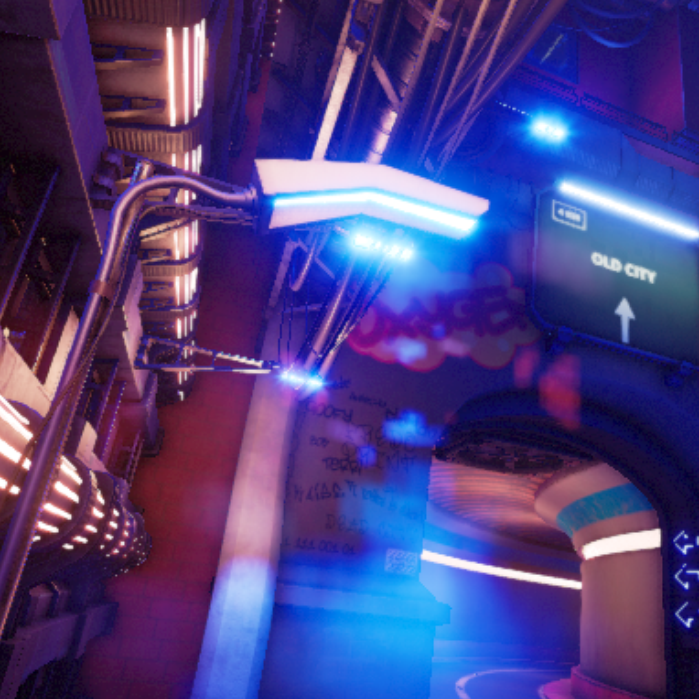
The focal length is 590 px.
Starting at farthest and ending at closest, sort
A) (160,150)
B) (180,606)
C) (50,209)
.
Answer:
(180,606) → (160,150) → (50,209)

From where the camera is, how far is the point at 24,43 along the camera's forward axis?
13.9 feet

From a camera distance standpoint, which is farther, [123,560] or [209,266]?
[209,266]

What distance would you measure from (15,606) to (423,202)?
6.34 metres

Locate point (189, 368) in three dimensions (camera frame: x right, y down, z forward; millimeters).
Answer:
(-2780, 378, 10717)

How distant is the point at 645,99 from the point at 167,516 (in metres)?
41.0

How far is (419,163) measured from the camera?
365 cm

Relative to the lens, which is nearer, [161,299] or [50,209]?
[50,209]

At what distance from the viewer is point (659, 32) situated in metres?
40.2

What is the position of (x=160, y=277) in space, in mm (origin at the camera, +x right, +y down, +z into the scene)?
(-3224, -1213, 10650)

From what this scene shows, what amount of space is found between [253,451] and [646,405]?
1503cm

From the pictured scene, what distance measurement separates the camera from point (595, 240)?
2093cm

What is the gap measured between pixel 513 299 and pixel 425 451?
21.2ft

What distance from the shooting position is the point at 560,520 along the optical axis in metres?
36.4

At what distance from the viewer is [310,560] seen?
1527 centimetres

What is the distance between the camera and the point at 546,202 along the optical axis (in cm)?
2094

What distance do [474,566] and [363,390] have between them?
1781 inches

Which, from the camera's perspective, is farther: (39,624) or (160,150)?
(39,624)

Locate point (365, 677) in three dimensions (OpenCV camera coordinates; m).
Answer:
(0.42, 8.22, 14.16)

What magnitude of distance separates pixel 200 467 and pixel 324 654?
252 inches

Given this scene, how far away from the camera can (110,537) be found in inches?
325

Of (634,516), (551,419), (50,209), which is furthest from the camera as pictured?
(634,516)

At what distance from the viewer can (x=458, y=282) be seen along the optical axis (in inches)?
768
